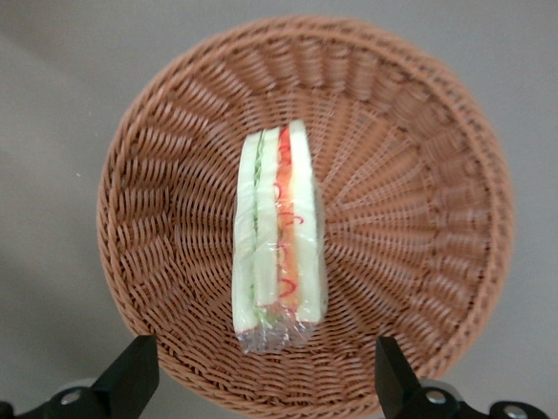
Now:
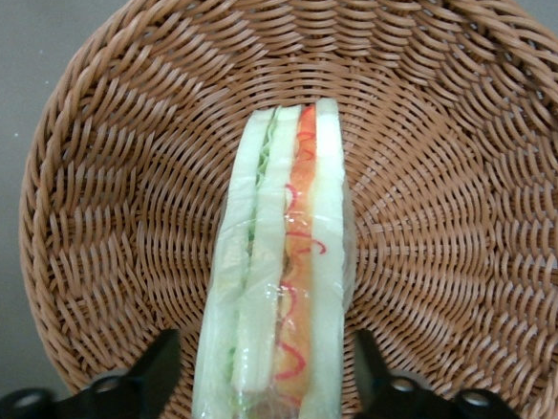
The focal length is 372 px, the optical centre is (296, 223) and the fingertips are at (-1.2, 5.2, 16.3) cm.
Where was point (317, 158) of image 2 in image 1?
[293, 163]
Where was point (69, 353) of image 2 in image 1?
[141, 321]
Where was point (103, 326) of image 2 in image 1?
[160, 303]
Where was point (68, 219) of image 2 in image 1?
[128, 228]
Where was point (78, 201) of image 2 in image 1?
[133, 215]
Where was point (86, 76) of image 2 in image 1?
[133, 129]
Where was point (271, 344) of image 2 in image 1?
[274, 277]
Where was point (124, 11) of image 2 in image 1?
[153, 83]
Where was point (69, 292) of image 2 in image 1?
[135, 279]
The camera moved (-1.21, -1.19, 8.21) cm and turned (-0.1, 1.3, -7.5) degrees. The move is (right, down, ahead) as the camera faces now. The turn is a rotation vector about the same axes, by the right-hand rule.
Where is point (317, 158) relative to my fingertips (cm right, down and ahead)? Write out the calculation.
In image 1: (293, 163)
Lens distortion: small
Without the rotation = (293, 163) rotated by (0.1, -1.3, 7.5) degrees = (292, 162)
Disparity in x = 292 - 317 = -25 px
Pixels from centre = 292 - 296 = -4 px
Depth = (focal length × move right - pixels from centre × move ahead) / disparity = (372 × (-1.21) - (-4) × 8.21) / (-25) = (-450.12 - (-32.84)) / (-25) = -417.28 / (-25) = 16.7 cm
Right of the camera = (x - centre x) × depth / focal length = (317 - 296) × 16.7 / 372 = 0.9 cm
Down from the camera = (y - centre y) × depth / focal length = (158 - 223) × 16.7 / 372 = -2.9 cm
From the fingertips = (right, down, depth) - fingertips = (0.9, -2.9, 16.7) - (-1.2, 5.2, 16.3) = (2.1, -8.1, 0.4) cm
Is that point where the fingertips would close? no
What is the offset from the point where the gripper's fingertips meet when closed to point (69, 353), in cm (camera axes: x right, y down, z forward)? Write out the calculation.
In image 1: (141, 321)
Lens distortion: small
Without the rotation = (141, 321) rotated by (0.1, -1.3, 7.5) degrees = (119, 299)
Disparity in y = 299 - 353 = -54 px
Pixels from centre = 299 - 223 = 76 px
Depth = (focal length × move down - pixels from centre × move ahead) / disparity = (372 × (-1.19) - 76 × 8.21) / (-54) = (-442.68 - 623.96) / (-54) = -1066.64 / (-54) = 19.8 cm
Right of the camera = (x - centre x) × depth / focal length = (69 - 296) × 19.8 / 372 = -12.1 cm
Down from the camera = (y - centre y) × depth / focal length = (353 - 223) × 19.8 / 372 = 6.9 cm
From the fingertips = (right, down, depth) - fingertips = (-12.1, 6.9, 19.8) - (-1.2, 5.2, 16.3) = (-10.9, 1.7, 3.5) cm
Is that point where the fingertips would close? no
